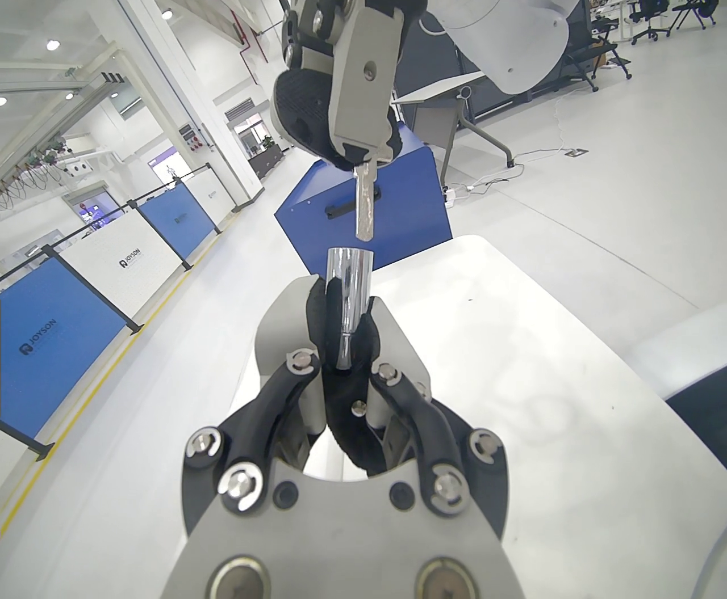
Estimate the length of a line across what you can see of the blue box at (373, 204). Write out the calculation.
True size ≈ 39.9 cm
Edge pixels: (291, 242), (437, 175)
Apparent size = √((437 − 291)² + (242 − 175)²) = 161 px
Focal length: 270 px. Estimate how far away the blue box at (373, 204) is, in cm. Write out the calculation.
Depth = focal length × true size ÷ apparent size = 270 × 39.9 ÷ 161 = 66.9 cm
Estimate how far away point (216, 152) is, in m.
5.268
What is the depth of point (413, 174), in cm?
61.3
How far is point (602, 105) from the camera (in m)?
2.328
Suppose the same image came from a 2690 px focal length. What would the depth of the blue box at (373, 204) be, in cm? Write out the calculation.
Depth = focal length × true size ÷ apparent size = 2690 × 39.9 ÷ 161 = 666.7 cm
